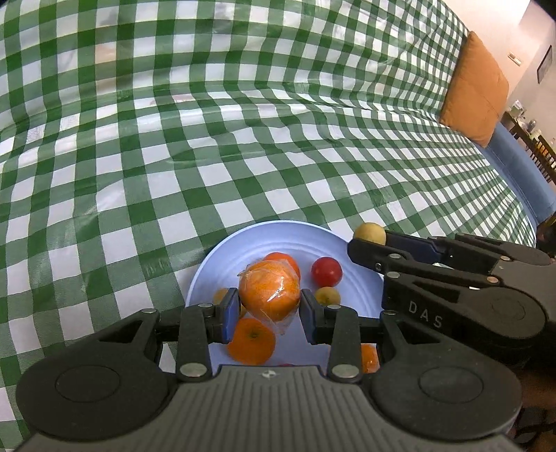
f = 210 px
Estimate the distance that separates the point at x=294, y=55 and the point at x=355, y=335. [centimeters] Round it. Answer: 43 centimeters.
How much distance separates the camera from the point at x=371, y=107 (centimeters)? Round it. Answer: 48 centimeters.
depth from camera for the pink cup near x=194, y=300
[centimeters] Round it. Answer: Not in frame.
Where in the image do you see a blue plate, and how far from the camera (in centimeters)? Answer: x=243, y=250, 19 centimeters
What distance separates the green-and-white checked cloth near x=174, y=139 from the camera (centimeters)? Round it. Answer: 25 centimeters.
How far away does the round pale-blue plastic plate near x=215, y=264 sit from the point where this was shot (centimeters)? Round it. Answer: 17 centimeters.
